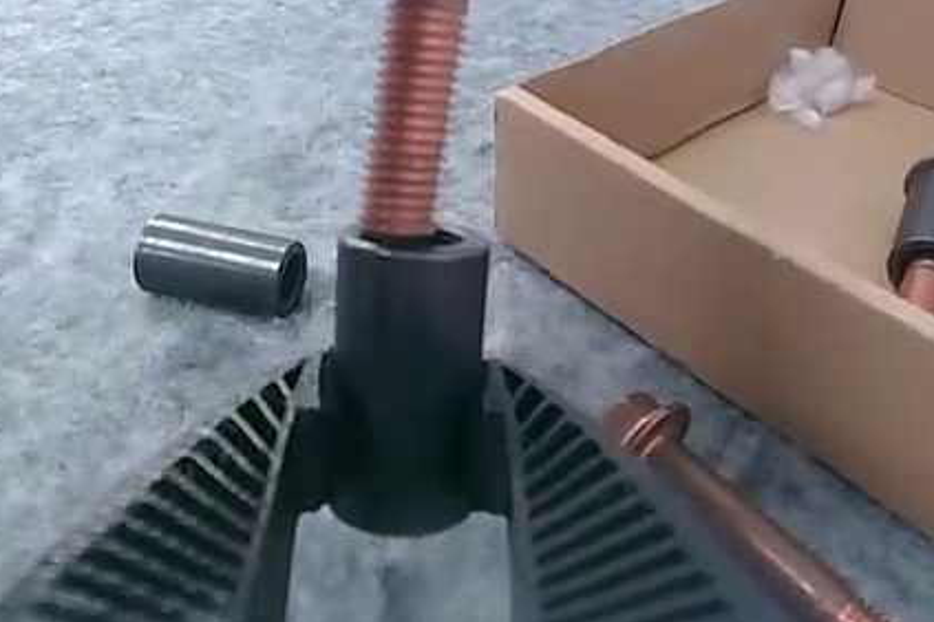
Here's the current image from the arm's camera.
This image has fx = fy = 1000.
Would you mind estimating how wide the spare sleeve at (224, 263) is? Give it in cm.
It measures about 1.6 centimeters.
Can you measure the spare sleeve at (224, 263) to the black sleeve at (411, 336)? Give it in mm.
My estimate is 101 millimeters.
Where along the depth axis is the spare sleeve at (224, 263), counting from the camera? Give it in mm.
206 millimeters or so.
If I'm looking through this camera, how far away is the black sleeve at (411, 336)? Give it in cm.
Roughly 11.4 centimeters.
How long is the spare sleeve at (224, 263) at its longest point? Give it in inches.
I'd put the spare sleeve at (224, 263) at 1.4 inches.
